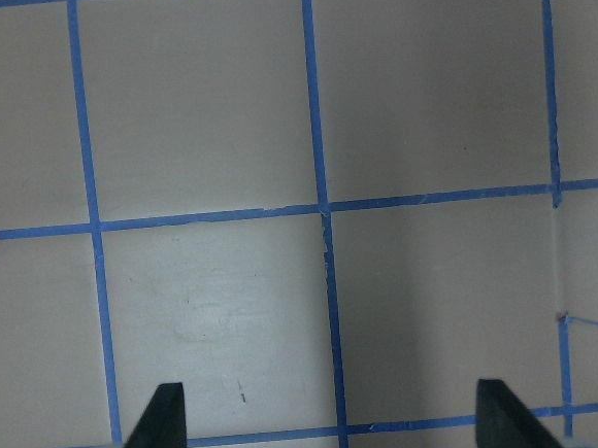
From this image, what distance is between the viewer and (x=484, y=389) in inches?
5.56

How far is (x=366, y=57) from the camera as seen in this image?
1.617 feet

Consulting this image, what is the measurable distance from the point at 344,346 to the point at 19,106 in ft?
1.388

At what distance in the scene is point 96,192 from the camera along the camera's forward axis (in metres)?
0.496

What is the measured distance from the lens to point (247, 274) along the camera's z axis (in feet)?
1.653

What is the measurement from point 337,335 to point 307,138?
0.689ft

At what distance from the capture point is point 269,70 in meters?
0.492

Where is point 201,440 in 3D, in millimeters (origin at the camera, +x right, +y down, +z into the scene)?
(-105, 232, 513)

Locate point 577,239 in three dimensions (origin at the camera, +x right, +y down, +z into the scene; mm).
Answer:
(294, 16, 508)

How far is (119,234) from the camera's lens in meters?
0.499

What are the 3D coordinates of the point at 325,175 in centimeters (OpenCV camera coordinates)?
(2.7, -5.1, 49.9)

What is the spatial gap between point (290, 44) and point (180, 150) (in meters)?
0.157

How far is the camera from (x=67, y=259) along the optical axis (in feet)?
1.637

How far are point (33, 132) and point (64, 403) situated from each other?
289mm

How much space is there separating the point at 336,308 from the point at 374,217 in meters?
0.104

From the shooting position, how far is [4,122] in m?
0.490

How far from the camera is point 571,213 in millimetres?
506

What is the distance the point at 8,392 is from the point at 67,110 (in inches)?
12.10
